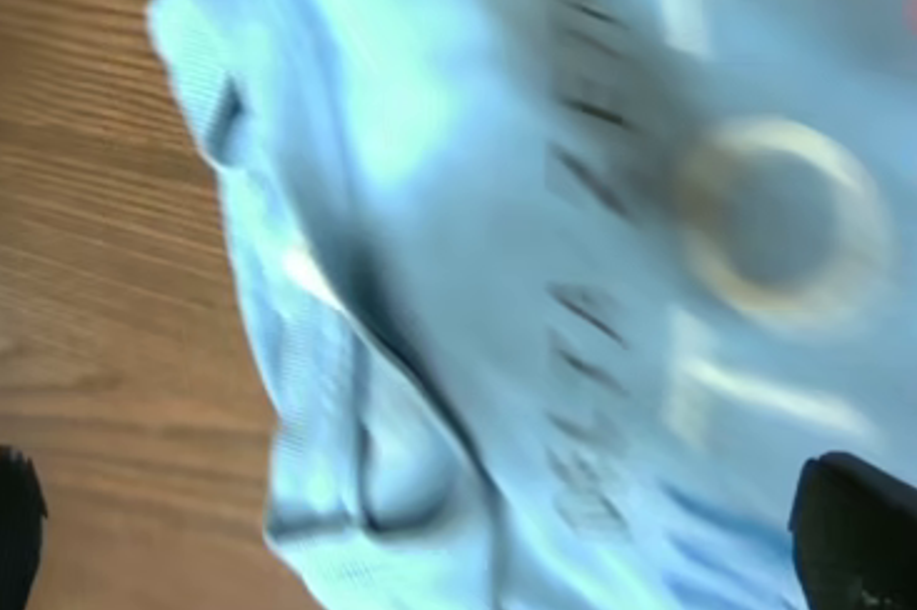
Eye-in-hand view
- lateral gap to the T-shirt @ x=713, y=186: right 7.3cm
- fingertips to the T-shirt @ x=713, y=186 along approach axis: 11.3cm
